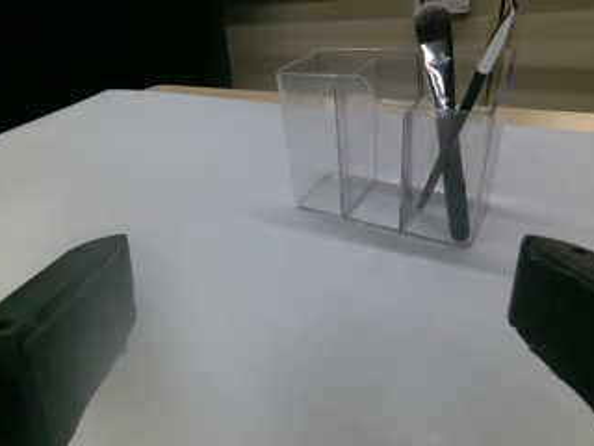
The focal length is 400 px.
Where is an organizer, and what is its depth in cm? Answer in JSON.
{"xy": [362, 121], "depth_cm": 23.3}
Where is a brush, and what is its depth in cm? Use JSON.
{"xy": [429, 30], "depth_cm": 23.9}
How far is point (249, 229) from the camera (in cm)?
29.0
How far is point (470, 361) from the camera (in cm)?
18.0
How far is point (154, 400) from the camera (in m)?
0.186
